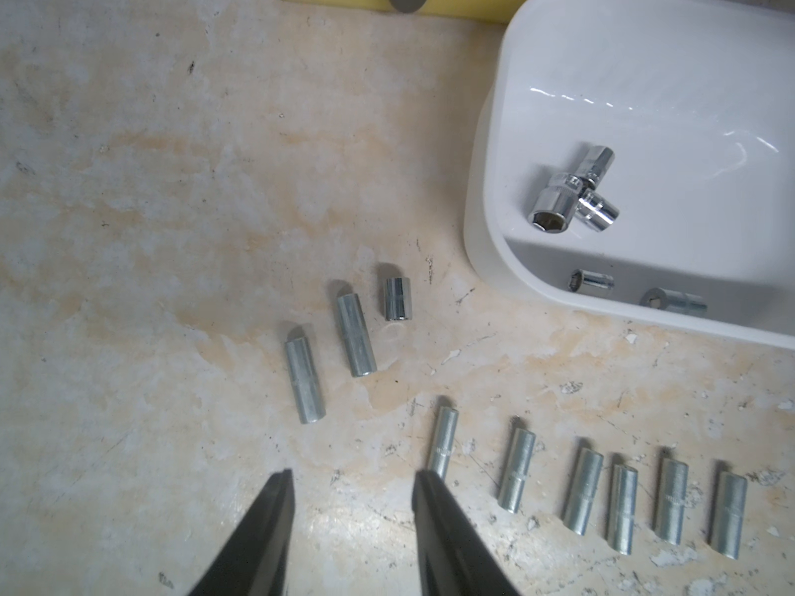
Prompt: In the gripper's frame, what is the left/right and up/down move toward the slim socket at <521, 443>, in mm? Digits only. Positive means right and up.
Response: [99, -81]

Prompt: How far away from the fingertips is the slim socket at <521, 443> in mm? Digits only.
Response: 154

